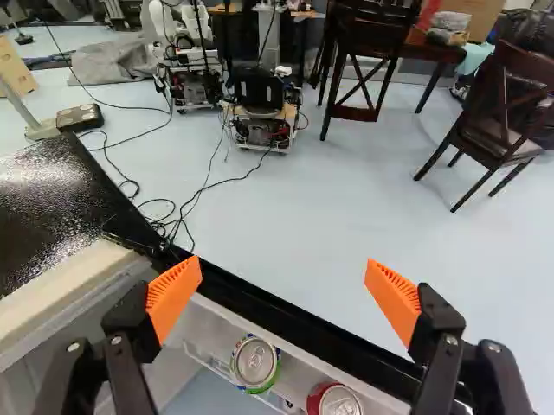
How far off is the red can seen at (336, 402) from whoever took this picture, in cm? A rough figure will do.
25 centimeters
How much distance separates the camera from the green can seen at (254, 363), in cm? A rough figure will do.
25 centimeters
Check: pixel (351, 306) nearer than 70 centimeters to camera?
No
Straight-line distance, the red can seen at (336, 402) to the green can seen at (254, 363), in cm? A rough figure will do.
11 centimeters
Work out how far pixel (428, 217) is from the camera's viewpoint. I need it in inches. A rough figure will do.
55 inches
